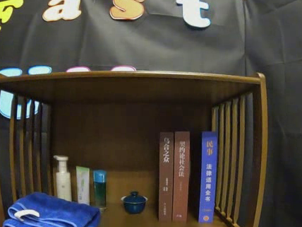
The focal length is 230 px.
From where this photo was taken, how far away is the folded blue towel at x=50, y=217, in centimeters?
The camera is 39.7 cm from the folded blue towel at x=50, y=217.
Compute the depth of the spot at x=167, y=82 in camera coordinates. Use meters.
Its depth is about 0.455 m.
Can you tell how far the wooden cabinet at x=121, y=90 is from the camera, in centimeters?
Its depth is about 53.3 cm.
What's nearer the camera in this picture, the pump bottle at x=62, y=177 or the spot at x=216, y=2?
The pump bottle at x=62, y=177 is the nearer one.
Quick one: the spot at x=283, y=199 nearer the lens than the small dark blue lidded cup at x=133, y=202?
no
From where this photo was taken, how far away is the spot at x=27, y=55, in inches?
Looks like 43.7 in.
